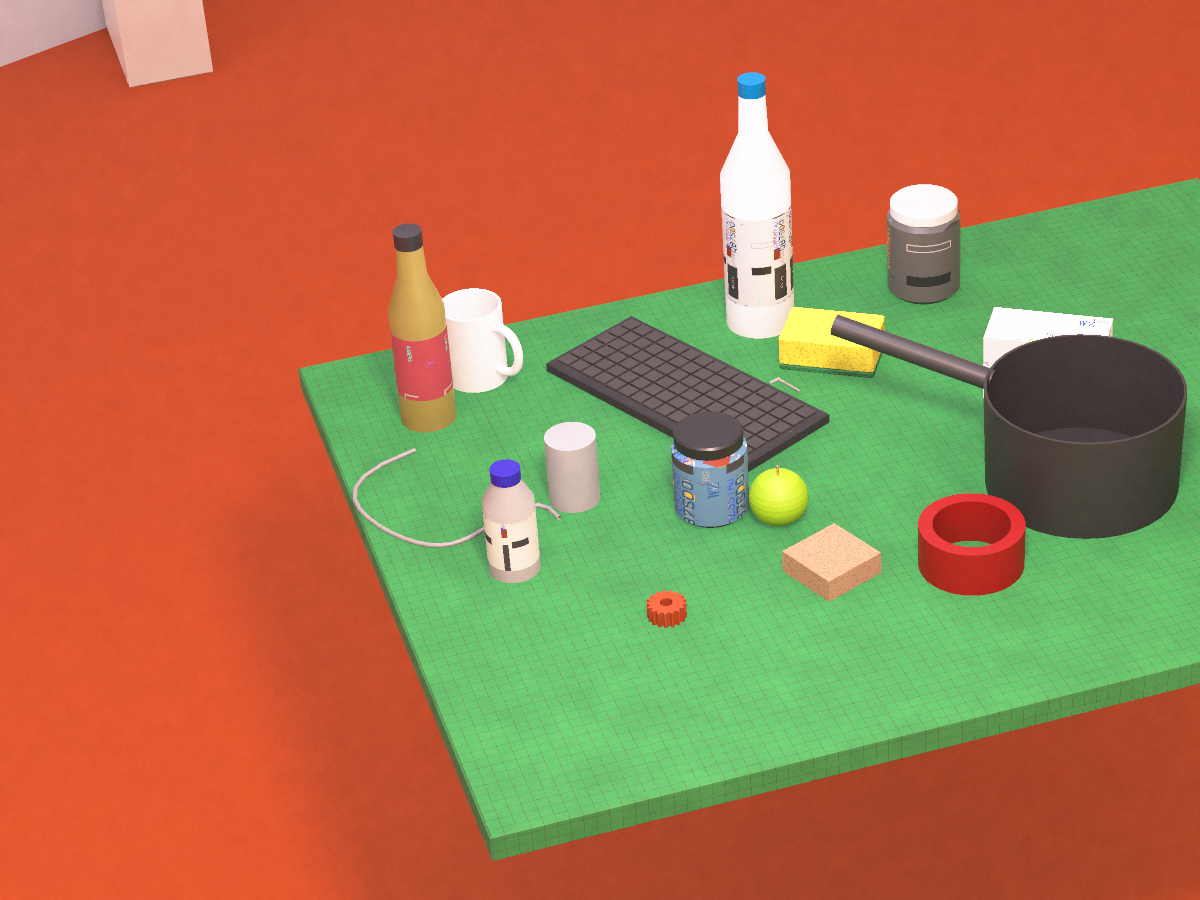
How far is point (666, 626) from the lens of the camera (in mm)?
2778

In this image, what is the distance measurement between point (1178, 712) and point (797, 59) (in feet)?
6.165

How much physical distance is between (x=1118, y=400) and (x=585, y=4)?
8.432 ft

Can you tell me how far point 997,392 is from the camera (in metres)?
2.936

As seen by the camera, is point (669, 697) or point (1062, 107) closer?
point (669, 697)

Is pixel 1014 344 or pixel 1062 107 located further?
pixel 1062 107

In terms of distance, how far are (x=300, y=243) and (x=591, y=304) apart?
531 millimetres

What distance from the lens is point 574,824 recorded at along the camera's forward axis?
8.429 ft

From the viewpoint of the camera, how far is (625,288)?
177.56 inches

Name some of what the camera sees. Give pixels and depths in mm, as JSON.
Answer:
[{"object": "cylinder", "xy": [572, 467], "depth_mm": 2916}, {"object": "pot", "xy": [1071, 408], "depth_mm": 2997}]

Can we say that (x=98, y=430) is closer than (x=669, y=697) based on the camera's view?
No

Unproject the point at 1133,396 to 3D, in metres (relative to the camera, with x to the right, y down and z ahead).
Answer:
(0.547, -0.055, 2.962)

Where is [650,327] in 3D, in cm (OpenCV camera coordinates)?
(5.6, -13.6, 320.7)

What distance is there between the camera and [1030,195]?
183.84 inches

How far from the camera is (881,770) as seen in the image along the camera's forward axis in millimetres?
3530

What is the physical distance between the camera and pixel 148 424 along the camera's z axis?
4.276 meters

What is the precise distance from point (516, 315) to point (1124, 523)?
5.780 ft

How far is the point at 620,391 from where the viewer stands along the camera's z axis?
309.8 cm
